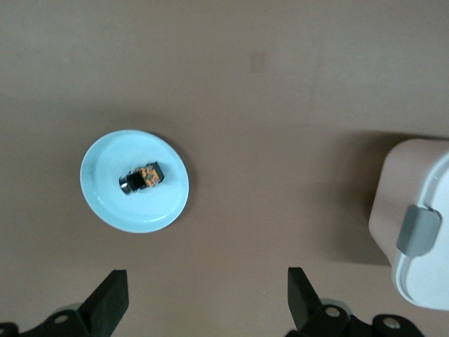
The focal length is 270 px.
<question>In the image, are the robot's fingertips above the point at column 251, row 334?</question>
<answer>Yes</answer>
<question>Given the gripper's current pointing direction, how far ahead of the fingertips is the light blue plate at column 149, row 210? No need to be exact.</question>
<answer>0.33 m</answer>
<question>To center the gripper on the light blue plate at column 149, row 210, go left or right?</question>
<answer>Left</answer>
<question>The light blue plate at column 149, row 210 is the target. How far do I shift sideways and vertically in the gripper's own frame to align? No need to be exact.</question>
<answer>Left 0.13 m, down 0.04 m</answer>
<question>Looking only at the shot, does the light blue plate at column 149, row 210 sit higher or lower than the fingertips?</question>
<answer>Higher</answer>
